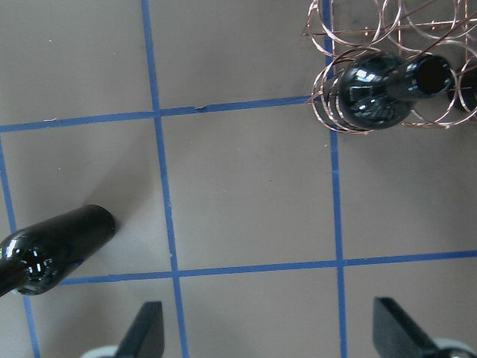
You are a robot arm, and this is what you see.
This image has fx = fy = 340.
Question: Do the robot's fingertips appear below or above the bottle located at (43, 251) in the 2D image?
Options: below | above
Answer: below

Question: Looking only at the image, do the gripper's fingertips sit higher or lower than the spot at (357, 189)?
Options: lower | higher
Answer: lower

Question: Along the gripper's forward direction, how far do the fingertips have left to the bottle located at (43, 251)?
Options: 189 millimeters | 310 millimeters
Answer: 189 millimeters

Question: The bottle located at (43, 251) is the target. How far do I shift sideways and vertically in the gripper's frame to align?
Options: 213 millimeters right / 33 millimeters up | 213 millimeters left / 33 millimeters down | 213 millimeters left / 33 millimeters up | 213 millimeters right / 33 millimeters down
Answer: 213 millimeters left / 33 millimeters down

